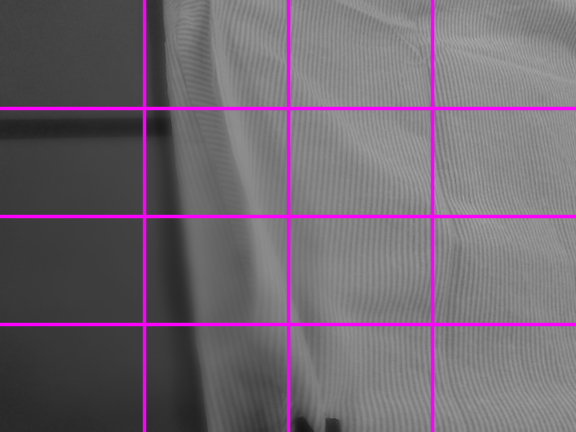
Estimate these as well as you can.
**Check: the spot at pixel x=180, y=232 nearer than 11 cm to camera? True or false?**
false

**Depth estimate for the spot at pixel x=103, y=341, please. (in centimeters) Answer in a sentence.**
It's 16.0 cm away.

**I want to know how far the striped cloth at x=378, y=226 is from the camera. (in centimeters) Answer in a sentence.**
I'd estimate 19.5 cm.

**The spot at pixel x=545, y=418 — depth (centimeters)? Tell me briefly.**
Close to 18.4 cm.

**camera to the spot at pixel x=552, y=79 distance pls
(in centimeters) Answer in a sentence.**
I'd estimate 27.9 cm.

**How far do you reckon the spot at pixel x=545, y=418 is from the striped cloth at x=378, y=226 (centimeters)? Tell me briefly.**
Approximately 11.2 cm.

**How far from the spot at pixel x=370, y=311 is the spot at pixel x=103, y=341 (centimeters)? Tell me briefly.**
Straight line: 11.0 cm.

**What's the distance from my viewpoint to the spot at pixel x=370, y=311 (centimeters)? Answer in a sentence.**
That's 18.4 cm.

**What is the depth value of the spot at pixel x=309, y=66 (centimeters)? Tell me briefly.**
Around 21.9 cm.

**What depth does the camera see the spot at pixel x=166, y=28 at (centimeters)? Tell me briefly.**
Looks like 20.8 cm.

